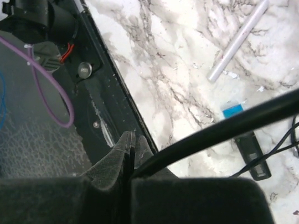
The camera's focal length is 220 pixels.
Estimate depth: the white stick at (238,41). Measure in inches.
I'd say 11.6 inches.

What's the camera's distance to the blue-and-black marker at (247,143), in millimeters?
Looks like 292 millimeters.

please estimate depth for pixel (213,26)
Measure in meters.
It's 0.310 meters away.

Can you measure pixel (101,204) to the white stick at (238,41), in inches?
approx 12.0 inches

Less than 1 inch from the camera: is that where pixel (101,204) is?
no

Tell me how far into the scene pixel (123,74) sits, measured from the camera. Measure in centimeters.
About 37.1 centimeters from the camera.

